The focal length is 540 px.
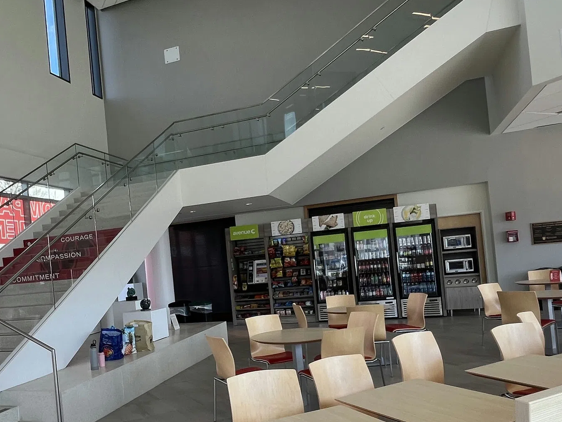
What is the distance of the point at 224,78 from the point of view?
12808mm

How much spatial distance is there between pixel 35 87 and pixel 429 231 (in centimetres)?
819

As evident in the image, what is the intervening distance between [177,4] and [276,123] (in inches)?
223

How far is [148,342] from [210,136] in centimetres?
405

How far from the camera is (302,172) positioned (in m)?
9.32

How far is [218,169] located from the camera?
9374 mm

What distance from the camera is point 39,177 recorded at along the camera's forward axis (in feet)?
32.2

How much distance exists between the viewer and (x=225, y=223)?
495 inches

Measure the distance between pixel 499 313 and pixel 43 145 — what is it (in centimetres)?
831

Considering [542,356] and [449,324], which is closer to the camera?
[542,356]

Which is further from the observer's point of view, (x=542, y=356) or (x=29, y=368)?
(x=29, y=368)

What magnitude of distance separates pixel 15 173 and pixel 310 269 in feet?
20.6

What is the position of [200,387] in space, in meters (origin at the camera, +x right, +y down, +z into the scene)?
(-1.00, 2.13, 6.30)

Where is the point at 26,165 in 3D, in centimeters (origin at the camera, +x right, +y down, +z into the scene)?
(-478, -85, 958)

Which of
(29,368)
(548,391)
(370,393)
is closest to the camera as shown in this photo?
(548,391)

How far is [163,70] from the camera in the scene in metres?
13.1

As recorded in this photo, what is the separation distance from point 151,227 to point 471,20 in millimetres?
5166

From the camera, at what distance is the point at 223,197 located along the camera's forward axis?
9.30 metres

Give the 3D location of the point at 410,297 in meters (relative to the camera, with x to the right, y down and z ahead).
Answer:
(1.50, 1.08, 6.91)

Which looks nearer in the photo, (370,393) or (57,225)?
(370,393)

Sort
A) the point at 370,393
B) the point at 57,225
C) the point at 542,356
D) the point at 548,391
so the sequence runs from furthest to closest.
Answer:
the point at 57,225, the point at 542,356, the point at 370,393, the point at 548,391

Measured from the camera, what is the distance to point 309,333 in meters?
5.29

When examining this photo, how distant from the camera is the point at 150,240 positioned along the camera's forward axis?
8.02 metres
